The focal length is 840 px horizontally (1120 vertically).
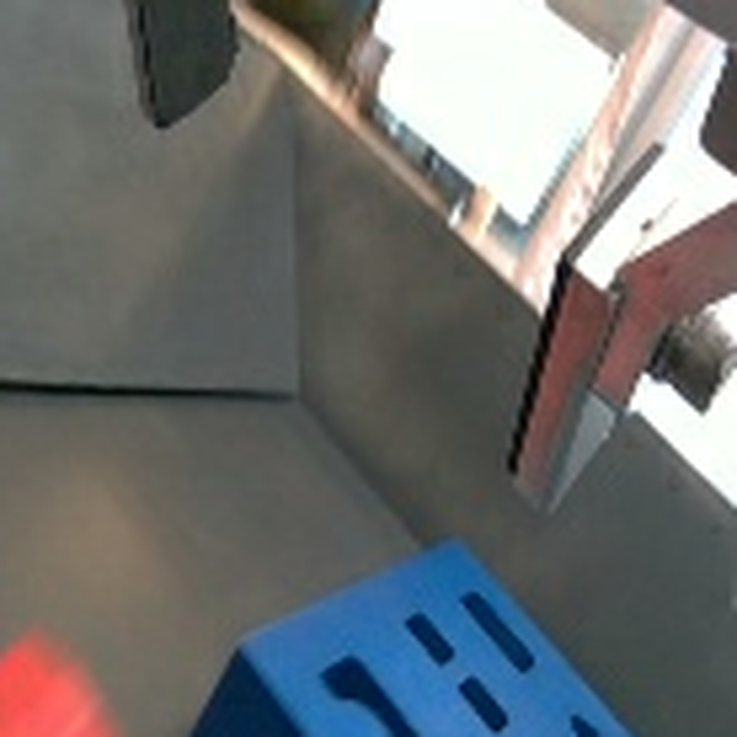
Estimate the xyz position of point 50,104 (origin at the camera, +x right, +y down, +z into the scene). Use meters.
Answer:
(-0.173, -0.108, 0.446)

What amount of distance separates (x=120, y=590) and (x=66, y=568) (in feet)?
0.081

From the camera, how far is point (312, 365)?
644 millimetres

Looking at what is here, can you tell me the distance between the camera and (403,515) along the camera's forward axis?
605 millimetres

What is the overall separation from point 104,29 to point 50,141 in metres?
0.078

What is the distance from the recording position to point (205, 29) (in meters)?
0.157

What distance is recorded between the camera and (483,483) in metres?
0.589

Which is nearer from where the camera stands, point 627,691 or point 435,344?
point 627,691

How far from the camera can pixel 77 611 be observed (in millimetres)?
331

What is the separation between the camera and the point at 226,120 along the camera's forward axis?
593 millimetres

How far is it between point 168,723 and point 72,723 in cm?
18.5

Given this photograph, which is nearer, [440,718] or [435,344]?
[440,718]

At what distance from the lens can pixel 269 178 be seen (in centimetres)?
63.4

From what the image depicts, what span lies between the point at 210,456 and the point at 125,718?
0.638ft

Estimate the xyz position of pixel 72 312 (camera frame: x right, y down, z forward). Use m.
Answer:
(-0.161, -0.023, 0.443)

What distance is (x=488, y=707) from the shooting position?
38.8cm

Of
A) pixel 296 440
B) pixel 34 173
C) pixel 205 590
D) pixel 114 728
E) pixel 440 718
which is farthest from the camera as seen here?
pixel 296 440

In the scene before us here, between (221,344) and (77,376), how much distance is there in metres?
0.133

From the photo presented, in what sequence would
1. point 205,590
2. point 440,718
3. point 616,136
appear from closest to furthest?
point 440,718 → point 205,590 → point 616,136

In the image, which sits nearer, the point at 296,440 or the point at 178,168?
the point at 178,168

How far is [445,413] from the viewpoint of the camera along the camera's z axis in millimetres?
605

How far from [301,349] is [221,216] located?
0.367 feet

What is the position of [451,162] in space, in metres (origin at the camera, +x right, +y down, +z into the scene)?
(0.071, -0.133, 0.735)
